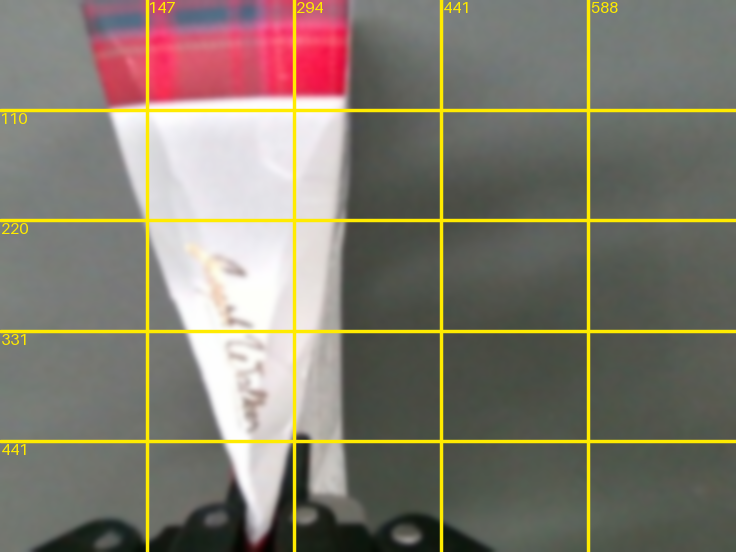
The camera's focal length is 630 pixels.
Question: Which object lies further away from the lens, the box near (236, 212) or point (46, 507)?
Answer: point (46, 507)

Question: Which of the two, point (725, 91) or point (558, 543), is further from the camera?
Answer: point (558, 543)

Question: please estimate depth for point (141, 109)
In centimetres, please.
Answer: 11.5 centimeters

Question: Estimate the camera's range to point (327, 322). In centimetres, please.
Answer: 21.0 centimeters

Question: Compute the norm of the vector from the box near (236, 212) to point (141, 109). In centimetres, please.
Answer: 2.7 centimeters

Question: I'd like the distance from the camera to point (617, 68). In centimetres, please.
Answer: 22.5 centimeters

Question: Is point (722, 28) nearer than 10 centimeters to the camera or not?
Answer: no

